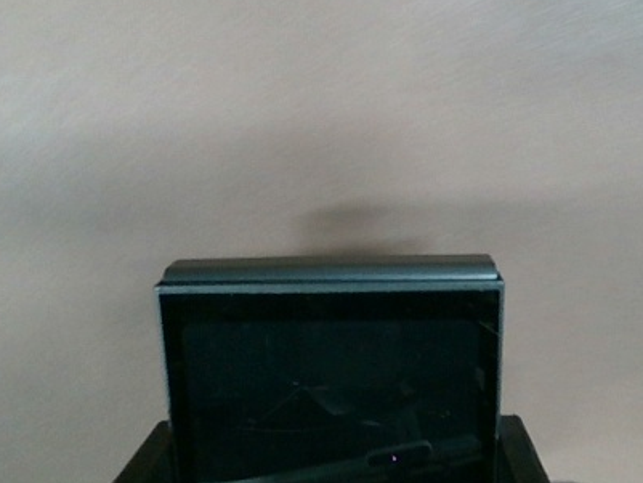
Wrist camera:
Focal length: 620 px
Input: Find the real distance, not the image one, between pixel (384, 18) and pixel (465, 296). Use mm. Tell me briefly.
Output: Straight-line distance, pixel (384, 18) to pixel (465, 296): 82 millimetres.
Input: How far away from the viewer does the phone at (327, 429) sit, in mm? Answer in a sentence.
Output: The range from the camera to the phone at (327, 429) is 134 millimetres.
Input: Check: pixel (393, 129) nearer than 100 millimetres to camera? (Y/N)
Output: N.
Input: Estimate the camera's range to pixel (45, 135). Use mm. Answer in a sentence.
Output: From the viewpoint of this photo, pixel (45, 135) is 177 millimetres away.
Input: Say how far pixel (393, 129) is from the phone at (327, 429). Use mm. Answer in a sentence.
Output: The vector from pixel (393, 129) to the phone at (327, 429) has a length of 82 millimetres.
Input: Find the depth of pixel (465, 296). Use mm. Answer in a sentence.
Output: Measured from the camera, pixel (465, 296) is 124 millimetres away.
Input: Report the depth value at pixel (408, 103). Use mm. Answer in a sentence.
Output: Pixel (408, 103) is at a depth of 169 millimetres.
